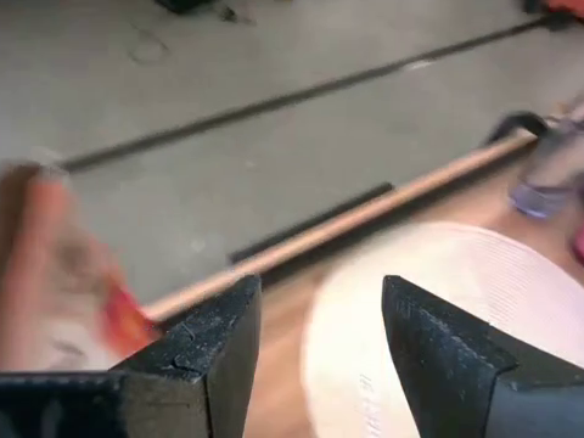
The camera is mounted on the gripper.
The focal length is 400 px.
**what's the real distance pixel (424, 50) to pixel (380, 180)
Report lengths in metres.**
about 0.99 meters

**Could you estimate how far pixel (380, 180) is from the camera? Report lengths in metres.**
about 1.66 meters

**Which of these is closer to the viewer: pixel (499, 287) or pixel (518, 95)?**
pixel (499, 287)

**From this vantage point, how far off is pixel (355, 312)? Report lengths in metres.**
about 0.44 meters

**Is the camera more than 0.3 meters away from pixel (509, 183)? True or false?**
true

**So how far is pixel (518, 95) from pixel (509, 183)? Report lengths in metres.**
about 1.83 meters

